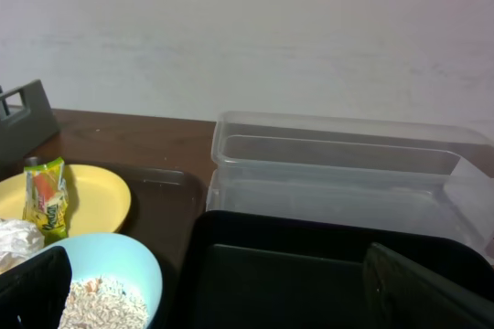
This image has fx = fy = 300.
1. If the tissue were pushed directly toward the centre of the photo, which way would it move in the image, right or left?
right
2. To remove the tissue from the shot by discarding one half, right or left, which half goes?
left
